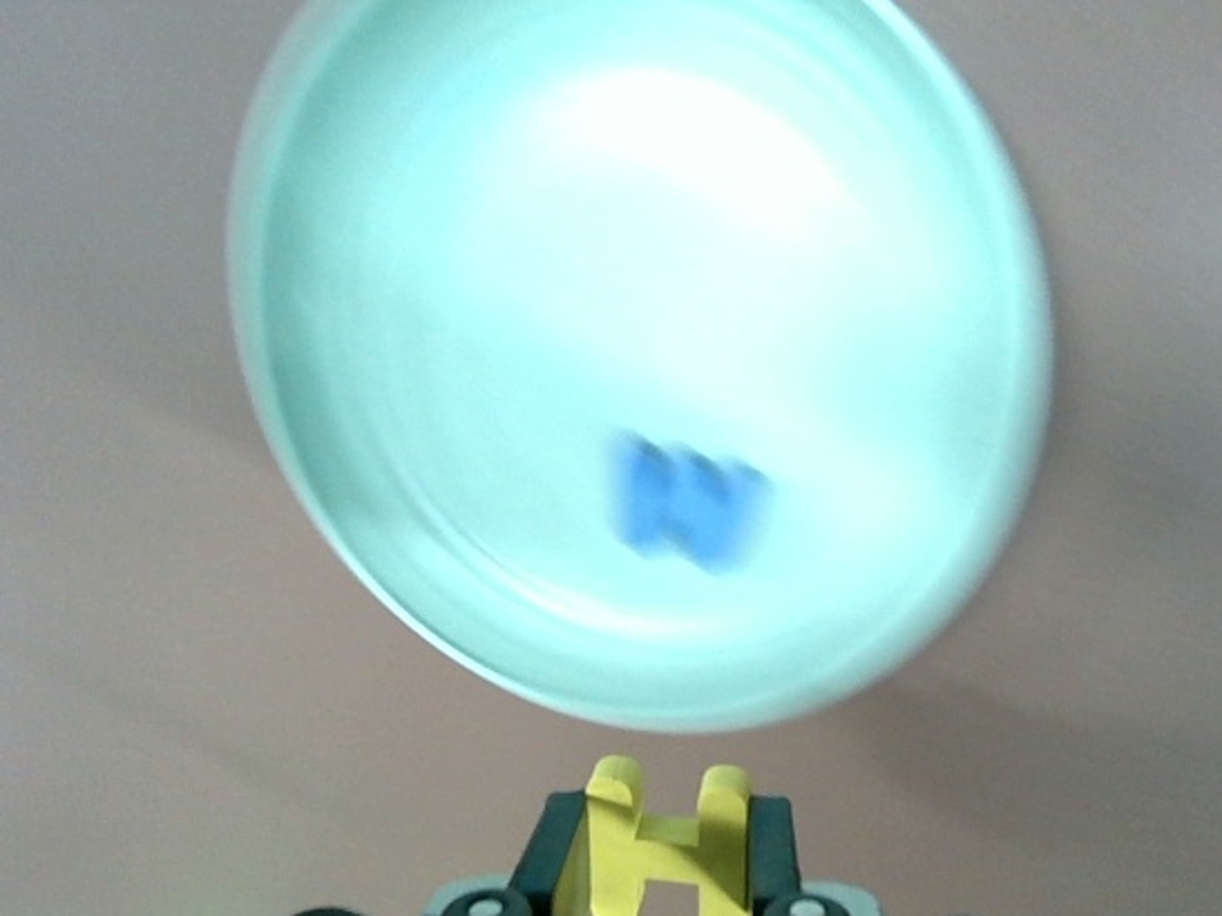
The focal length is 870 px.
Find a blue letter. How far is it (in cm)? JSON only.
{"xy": [689, 499], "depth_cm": 23.6}
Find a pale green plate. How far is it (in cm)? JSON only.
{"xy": [403, 557], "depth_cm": 25.8}
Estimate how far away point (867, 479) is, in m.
0.23
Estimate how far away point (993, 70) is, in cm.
19.0
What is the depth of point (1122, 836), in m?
0.26
